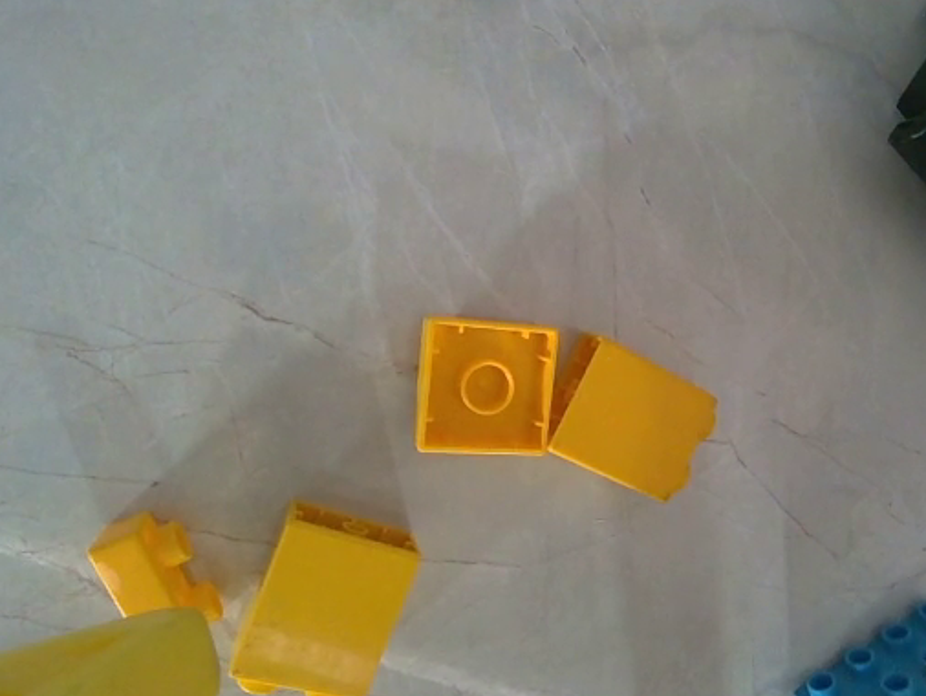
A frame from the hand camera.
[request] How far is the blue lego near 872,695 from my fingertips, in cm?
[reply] 17.7 cm
